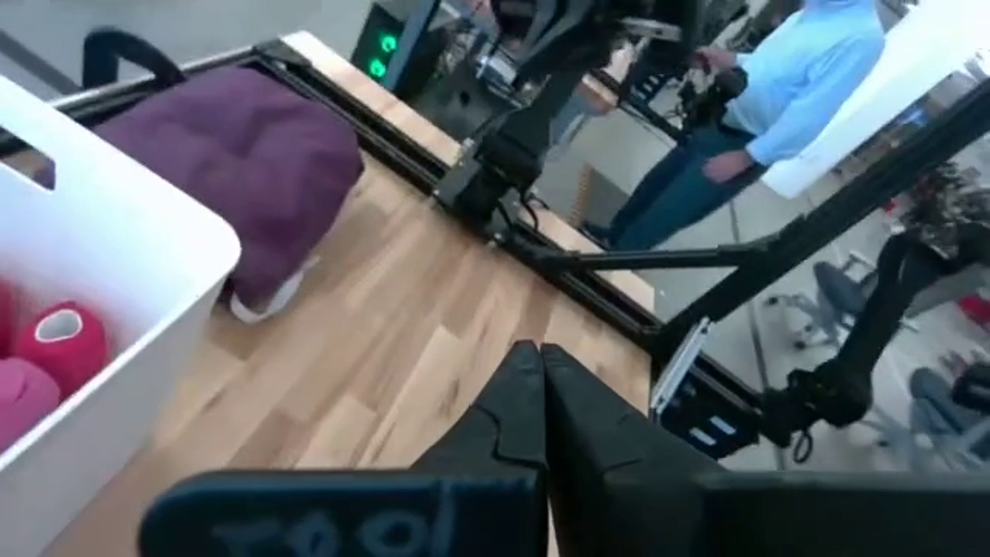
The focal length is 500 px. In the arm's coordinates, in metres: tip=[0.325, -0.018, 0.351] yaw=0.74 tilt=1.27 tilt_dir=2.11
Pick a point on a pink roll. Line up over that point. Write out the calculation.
Pink roll: at (28, 389)
Where the gripper would land: below the image
Gap right in the image ≈ -0.159 m
Gap up in the image ≈ 0.107 m
Image right, in the arm's axes = (cos(yaw), sin(yaw)) = (cos(0.74), sin(0.74)) = (0.738, 0.674)
Image up, in the arm's axes = (-sin(yaw), cos(yaw)) = (-0.674, 0.738)
Move = gap right × image right + gap up × image up = -0.159 × (0.738, 0.674) + 0.107 × (-0.674, 0.738) = (-0.189, -0.028) m
Goal = tip + move = (0.325, -0.018) + (-0.189, -0.028) = (0.136, -0.046) m
Length of the move = √((-0.189)² + (-0.028)²) = 0.191 m
Lined up before moving (within 0.02 m)? 0.191 ≥ 0.02, so no
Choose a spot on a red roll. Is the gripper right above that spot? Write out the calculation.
Red roll: at (59, 342)
Where the gripper would land: below the image
Gap right in the image ≈ -0.164 m
Gap up in the image ≈ 0.141 m
Image right, in the arm's axes = (cos(yaw), sin(yaw)) = (cos(0.74), sin(0.74)) = (0.738, 0.674)
Image up, in the arm's axes = (-sin(yaw), cos(yaw)) = (-0.674, 0.738)
Move = gap right × image right + gap up × image up = -0.164 × (0.738, 0.674) + 0.141 × (-0.674, 0.738) = (-0.216, -0.006) m
Goal = tip + move = (0.325, -0.018) + (-0.216, -0.006) = (0.109, -0.024) m
Length of the move = √((-0.216)² + (-0.006)²) = 0.216 m
Lined up (within 0.02 m)? 0.216 ≥ 0.02, so no
